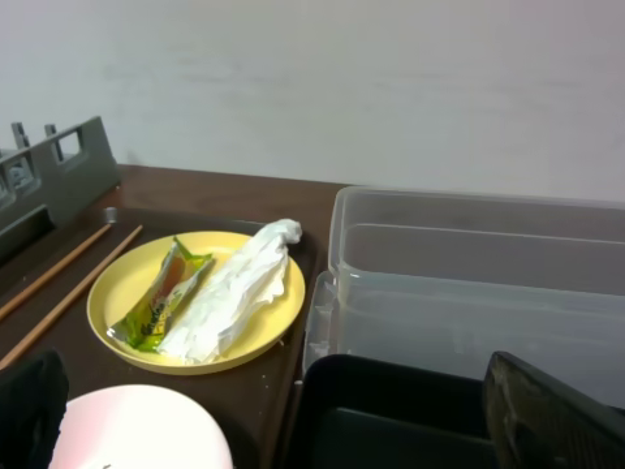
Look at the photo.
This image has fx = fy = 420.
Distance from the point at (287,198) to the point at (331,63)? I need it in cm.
18.4 centimetres
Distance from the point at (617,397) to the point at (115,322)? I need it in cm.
36.6 centimetres
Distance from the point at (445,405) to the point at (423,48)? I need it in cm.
42.2 centimetres
